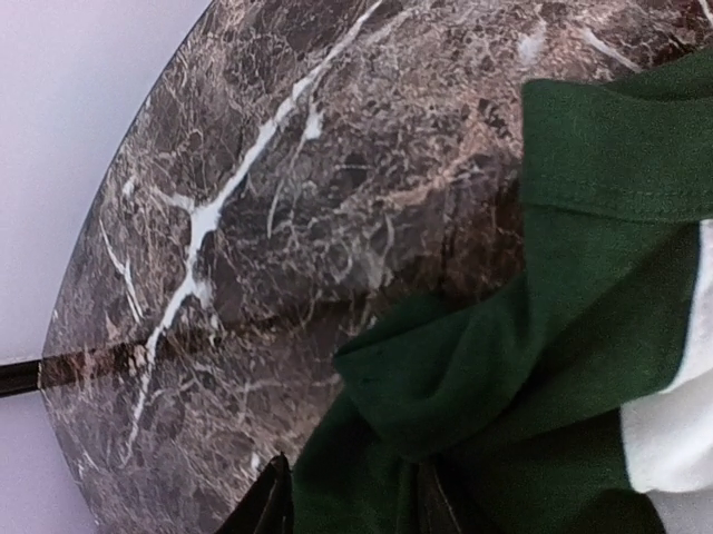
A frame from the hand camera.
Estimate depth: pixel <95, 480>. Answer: 23.8cm
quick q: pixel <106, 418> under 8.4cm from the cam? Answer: No
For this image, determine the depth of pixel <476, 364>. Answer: 7.8cm
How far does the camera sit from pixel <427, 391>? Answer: 8.3cm
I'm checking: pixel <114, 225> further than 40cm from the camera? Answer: No
